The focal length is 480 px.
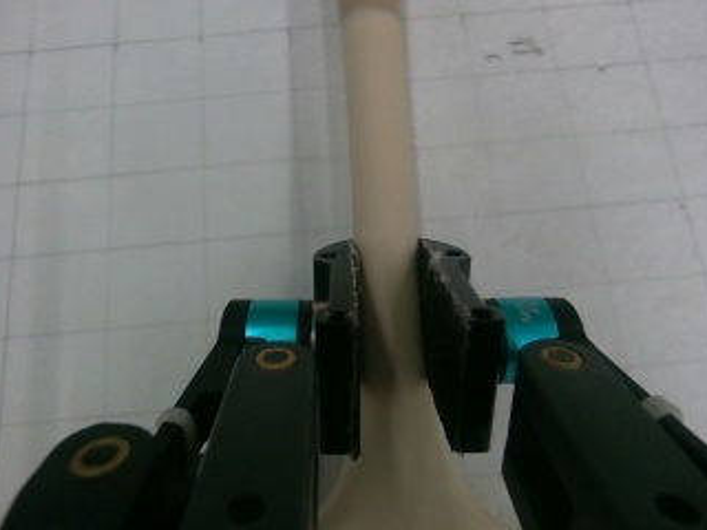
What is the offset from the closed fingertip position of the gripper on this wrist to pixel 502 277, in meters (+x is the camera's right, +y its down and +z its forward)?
(0.031, -0.003, 0.004)

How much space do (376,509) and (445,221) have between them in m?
0.07

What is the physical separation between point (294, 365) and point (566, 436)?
34 mm

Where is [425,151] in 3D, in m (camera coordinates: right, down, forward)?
(0.018, -0.029, 0.124)

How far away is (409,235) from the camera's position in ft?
0.31

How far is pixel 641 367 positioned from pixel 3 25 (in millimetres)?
190

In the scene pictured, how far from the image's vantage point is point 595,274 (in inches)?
4.62

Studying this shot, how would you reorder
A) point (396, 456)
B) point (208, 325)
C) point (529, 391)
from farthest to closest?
point (208, 325) > point (396, 456) > point (529, 391)

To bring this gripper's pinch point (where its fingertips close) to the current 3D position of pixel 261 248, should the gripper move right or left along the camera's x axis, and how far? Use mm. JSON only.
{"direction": "left", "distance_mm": 28}

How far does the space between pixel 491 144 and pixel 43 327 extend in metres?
0.12

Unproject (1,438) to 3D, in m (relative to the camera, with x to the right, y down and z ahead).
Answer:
(-0.080, 0.039, 0.105)

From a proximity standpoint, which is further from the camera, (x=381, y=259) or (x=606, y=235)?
(x=606, y=235)

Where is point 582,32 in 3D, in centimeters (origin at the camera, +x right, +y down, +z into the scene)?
(6.3, -6.5, 13.4)

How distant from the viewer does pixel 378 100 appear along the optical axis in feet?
0.35

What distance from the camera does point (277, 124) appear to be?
0.12m

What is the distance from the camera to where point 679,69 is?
0.432ft

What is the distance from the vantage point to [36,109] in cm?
12.5

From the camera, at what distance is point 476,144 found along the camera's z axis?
125 millimetres

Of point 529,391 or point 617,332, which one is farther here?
point 617,332

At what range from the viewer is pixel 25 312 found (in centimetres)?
11.2

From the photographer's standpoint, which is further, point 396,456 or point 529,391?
point 396,456

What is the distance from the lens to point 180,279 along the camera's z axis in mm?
115

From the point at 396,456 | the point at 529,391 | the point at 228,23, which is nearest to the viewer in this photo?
the point at 529,391

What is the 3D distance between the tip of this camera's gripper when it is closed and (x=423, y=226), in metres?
0.02

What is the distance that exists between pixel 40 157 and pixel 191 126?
40mm

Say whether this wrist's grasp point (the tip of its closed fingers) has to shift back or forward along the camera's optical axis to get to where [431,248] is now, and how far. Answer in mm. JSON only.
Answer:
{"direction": "back", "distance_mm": 21}

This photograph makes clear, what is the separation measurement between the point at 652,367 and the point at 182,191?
120 mm
